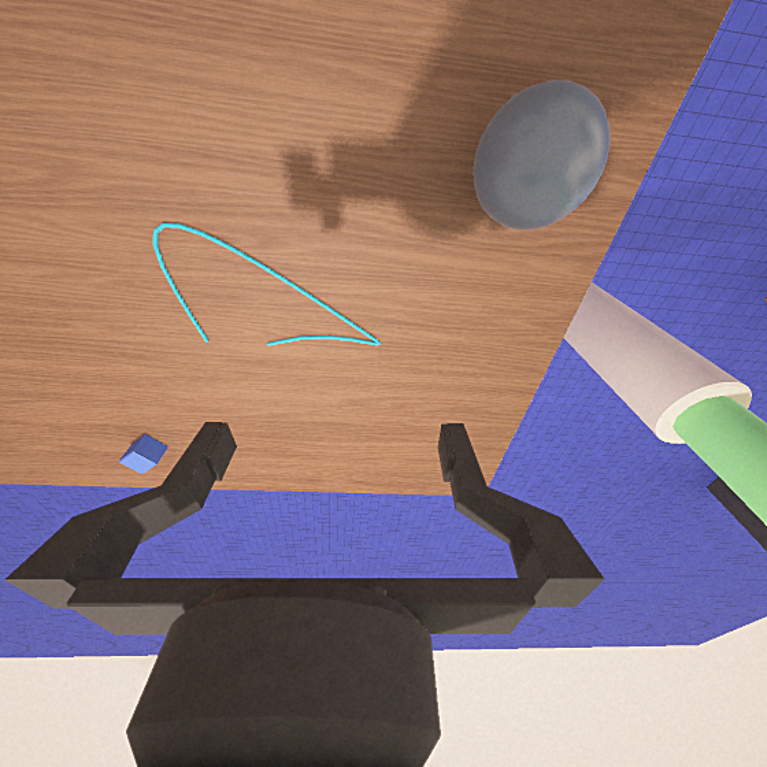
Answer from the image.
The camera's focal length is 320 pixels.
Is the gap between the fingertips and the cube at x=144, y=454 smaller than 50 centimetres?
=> Yes
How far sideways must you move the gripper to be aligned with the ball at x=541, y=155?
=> Right by 9.7 centimetres
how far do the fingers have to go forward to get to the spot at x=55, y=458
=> 15.3 centimetres
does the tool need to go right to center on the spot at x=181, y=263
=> No
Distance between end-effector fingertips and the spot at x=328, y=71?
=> 20.7 centimetres
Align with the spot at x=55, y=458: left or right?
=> Left
